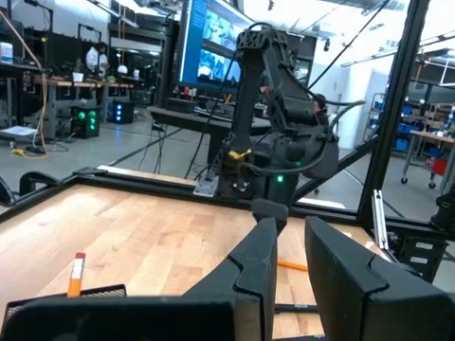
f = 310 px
Looking at this wrist-camera photo, should the end effector go up or down to be pointed right at the orange pencil @ 74,289? Down.
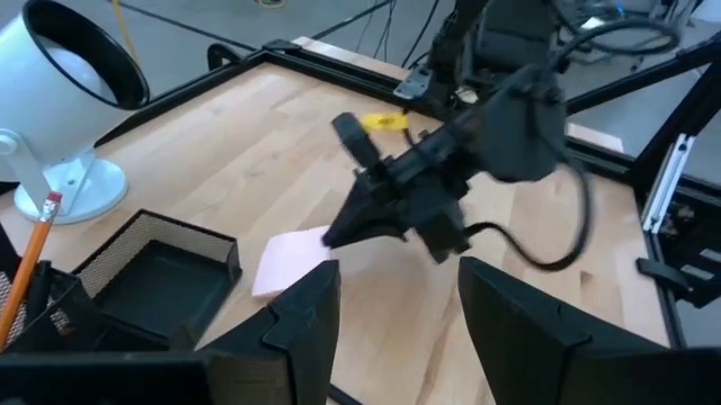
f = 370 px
Looking at this wrist-camera photo, should the end effector go up or down to be pointed right at the white lamp-like cylinder @ 73,84? Up.
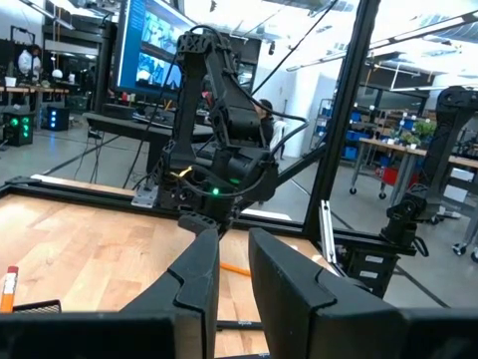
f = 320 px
Looking at this wrist-camera photo, should the end effector go up or down to be pointed right at the orange pencil @ 9,284? Down.
